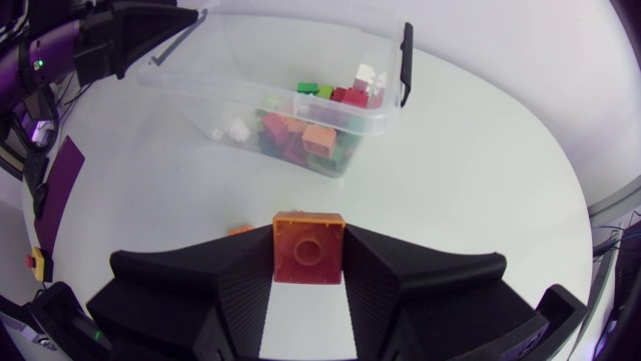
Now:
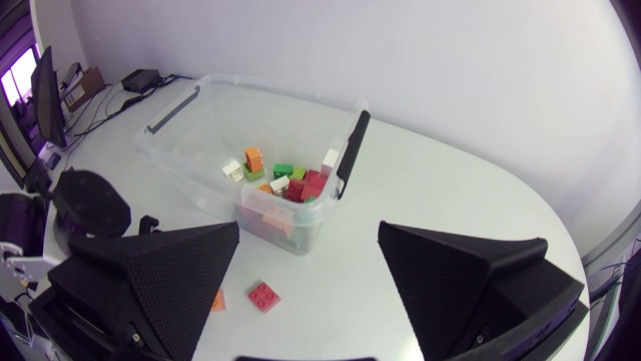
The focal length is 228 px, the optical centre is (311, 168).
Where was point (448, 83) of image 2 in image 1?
[468, 11]
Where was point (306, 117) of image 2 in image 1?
[335, 31]
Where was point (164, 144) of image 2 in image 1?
[174, 72]
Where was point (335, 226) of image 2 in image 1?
[367, 146]
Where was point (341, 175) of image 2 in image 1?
[404, 81]
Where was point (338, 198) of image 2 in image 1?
[400, 105]
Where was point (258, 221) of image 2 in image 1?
[297, 140]
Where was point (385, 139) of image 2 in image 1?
hidden
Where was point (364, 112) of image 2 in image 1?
[407, 24]
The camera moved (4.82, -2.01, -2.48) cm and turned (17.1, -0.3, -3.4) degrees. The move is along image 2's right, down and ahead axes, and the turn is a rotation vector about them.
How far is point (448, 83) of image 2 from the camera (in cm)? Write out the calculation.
In image 1: (468, 11)
Lens distortion: too large to triangulate
Depth ≈ 40.3 cm
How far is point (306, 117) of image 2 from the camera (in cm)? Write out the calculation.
In image 1: (335, 31)
Lens distortion: too large to triangulate
Depth ≈ 32.7 cm
